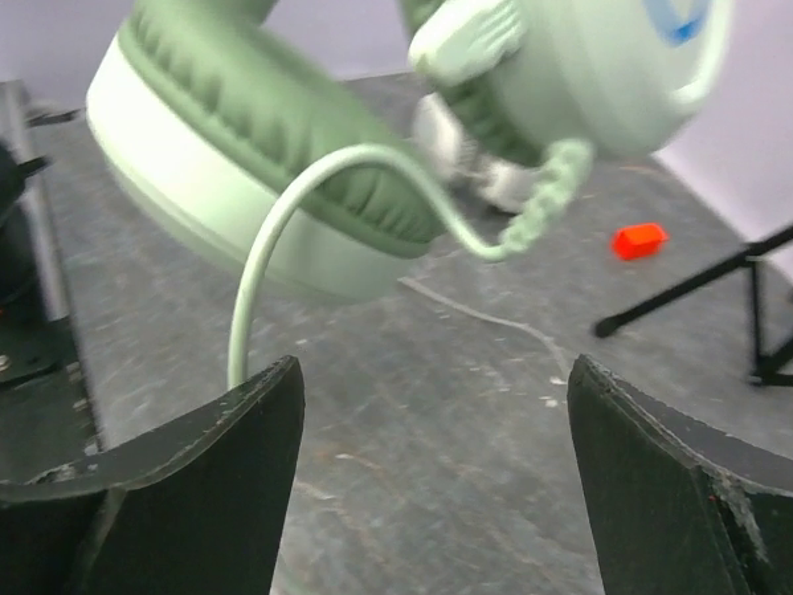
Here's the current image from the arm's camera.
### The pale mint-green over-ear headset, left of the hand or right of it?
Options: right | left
right

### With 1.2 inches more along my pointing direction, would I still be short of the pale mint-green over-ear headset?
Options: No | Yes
No

